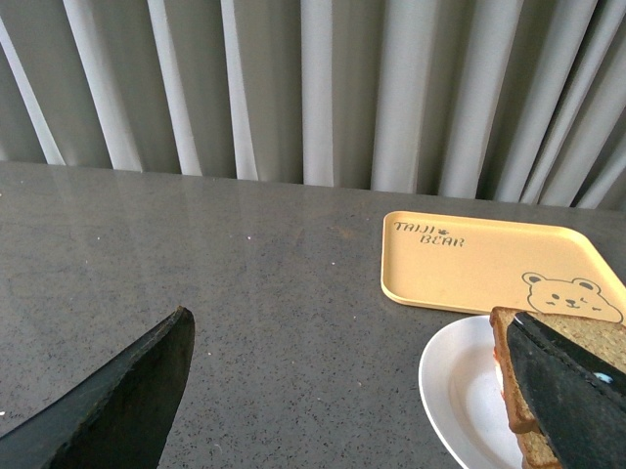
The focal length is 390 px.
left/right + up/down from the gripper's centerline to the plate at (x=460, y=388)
right: 12.9 centimeters, then down: 23.2 centimeters
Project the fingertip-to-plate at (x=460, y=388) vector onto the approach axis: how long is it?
about 16.6 centimeters
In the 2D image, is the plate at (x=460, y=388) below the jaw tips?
yes
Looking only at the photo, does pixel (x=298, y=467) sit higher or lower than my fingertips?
lower
